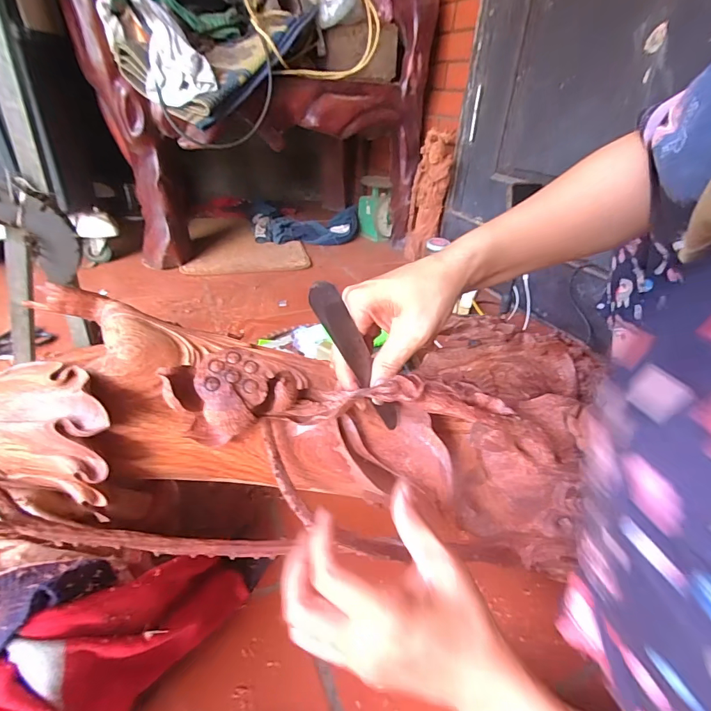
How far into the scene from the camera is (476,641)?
0.23 metres

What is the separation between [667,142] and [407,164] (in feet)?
3.43

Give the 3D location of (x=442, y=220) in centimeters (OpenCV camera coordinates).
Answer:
(26.8, -41.5, 125.1)

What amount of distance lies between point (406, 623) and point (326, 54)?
1300 mm

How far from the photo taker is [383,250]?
140.3 cm

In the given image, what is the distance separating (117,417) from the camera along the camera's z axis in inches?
11.12

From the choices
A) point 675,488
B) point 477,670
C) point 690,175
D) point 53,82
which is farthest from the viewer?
point 53,82

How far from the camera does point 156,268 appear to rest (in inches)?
44.07

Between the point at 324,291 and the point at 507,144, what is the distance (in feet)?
3.25

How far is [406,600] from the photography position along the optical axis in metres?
0.23

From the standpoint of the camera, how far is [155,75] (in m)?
0.81

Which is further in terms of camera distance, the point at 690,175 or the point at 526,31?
the point at 526,31

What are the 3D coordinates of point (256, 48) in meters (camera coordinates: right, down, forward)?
(-0.226, -0.702, 0.932)

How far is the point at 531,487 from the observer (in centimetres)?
36.2

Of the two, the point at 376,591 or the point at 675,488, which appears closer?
the point at 675,488

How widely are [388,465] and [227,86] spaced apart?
88.5cm

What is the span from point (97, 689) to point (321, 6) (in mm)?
1293

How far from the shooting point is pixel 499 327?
449mm

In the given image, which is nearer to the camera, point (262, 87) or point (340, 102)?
point (262, 87)

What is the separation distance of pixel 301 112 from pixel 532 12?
56.5 centimetres

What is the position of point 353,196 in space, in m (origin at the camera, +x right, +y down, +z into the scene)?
(-0.010, -0.728, 1.867)

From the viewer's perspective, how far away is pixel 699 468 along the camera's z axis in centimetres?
11.3

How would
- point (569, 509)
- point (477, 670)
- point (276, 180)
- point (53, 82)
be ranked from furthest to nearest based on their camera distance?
point (276, 180) > point (53, 82) > point (569, 509) > point (477, 670)
